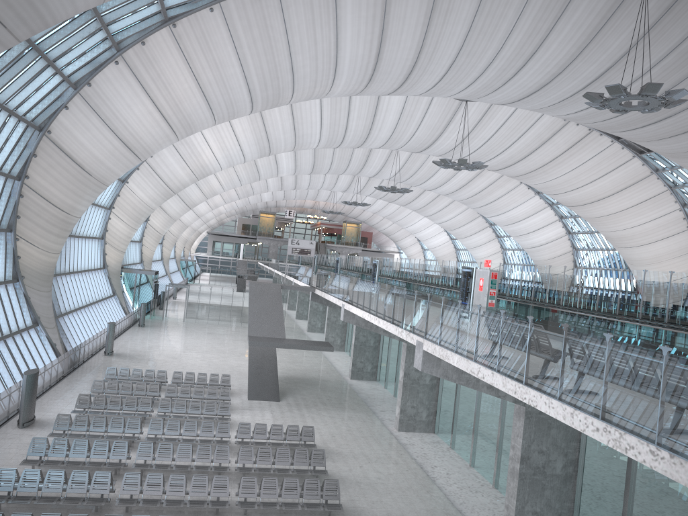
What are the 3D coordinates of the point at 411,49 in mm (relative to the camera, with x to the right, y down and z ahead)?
(3186, -9842, 28110)

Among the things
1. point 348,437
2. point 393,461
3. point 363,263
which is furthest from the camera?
point 363,263

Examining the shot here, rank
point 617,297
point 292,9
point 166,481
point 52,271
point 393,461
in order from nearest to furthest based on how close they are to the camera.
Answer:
1. point 166,481
2. point 617,297
3. point 393,461
4. point 292,9
5. point 52,271

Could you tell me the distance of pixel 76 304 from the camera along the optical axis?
35485mm

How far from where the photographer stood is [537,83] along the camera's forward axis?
3170 cm

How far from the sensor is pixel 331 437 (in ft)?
72.9

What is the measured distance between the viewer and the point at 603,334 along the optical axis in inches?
291

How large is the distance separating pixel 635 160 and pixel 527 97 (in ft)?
61.5

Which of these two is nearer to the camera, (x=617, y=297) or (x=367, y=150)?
(x=617, y=297)

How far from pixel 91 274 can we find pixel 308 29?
2453cm

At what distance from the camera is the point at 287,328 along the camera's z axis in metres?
54.4

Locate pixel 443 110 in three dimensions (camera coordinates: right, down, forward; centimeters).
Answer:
(752, -1112, 4491)

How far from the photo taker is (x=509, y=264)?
2366cm

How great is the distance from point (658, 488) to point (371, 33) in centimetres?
2136

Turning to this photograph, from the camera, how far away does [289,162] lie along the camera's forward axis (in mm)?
64178

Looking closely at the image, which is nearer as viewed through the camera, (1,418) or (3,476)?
(3,476)

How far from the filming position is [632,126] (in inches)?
1395

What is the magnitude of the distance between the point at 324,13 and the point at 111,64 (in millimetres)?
8973

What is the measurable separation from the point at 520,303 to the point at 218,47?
1615 centimetres

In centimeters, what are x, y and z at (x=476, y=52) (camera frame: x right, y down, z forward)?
(638, -992, 2879)

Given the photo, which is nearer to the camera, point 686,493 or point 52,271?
point 686,493

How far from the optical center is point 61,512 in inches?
554

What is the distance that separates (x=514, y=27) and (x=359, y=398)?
61.9ft
